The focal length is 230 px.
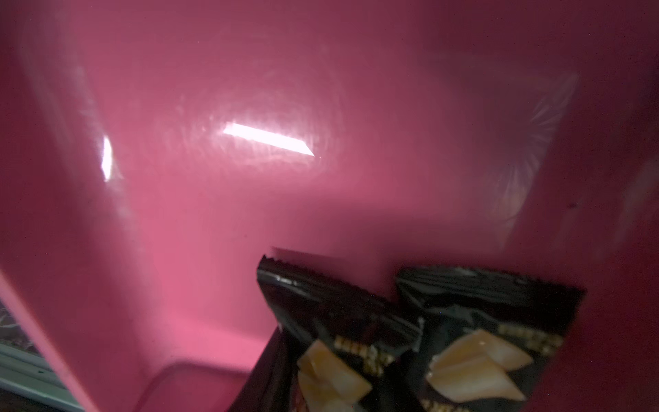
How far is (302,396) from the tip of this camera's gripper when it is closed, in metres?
0.024

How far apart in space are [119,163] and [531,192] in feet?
0.415

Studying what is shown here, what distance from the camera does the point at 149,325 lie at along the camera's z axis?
0.340 ft

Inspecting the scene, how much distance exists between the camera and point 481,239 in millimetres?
74

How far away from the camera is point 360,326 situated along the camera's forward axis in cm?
7.1

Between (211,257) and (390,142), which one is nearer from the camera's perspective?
(390,142)

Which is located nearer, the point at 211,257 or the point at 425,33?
the point at 425,33

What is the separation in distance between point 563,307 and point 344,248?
0.067 metres

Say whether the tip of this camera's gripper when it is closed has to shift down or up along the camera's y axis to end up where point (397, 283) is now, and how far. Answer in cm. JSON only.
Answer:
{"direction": "up", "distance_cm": 2.6}

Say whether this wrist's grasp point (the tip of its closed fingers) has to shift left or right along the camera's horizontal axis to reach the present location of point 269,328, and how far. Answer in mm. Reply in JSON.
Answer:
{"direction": "left", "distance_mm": 25}

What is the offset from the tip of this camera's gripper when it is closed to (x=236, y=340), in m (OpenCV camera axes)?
(-0.042, 0.010, 0.015)

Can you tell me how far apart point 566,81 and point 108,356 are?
16.8cm

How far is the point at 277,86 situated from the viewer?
0.062 m

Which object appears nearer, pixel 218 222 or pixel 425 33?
pixel 425 33

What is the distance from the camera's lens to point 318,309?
73 mm

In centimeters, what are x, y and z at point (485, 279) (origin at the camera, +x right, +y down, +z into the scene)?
(5.1, 2.3, 7.3)

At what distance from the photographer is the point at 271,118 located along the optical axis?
6.6cm

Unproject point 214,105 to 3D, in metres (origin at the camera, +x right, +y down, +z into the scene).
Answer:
(-0.031, -0.026, 0.066)

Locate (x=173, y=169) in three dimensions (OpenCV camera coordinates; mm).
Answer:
(-49, -10, 75)

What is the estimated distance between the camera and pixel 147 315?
0.101m

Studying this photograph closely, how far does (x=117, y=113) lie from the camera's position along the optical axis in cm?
6.9

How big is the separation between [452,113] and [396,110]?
1.4 centimetres

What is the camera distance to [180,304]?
102 millimetres

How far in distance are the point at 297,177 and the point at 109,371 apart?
0.346 ft

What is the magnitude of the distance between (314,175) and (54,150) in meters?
0.074
